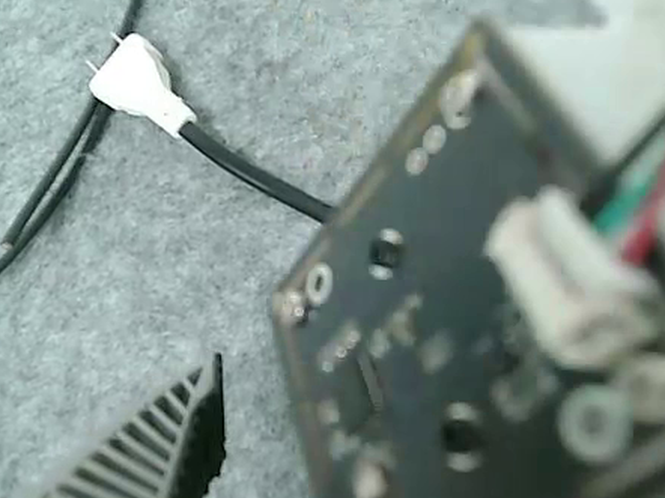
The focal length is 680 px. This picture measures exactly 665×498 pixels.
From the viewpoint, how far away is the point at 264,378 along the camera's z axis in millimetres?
156

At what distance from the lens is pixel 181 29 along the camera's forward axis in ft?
0.657

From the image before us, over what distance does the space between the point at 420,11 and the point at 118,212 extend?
9.7 centimetres

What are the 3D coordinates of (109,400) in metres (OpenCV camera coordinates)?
(-0.055, 0.038, 0.166)

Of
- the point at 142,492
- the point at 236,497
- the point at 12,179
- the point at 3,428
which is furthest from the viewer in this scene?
the point at 12,179

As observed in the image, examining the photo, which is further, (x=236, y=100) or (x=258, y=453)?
(x=236, y=100)

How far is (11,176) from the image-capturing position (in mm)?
201

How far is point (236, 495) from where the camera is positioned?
0.149 metres

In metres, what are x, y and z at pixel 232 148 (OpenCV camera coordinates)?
(-0.027, -0.027, 0.181)

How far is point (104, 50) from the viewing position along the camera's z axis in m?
0.207

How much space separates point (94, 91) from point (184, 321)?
0.073 metres

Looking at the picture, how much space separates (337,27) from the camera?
18.3 cm

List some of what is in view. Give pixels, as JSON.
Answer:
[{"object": "circuit board", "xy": [477, 376]}]

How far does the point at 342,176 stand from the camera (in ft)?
0.551

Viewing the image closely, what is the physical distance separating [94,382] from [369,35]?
11.4 cm

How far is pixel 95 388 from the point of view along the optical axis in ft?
0.551
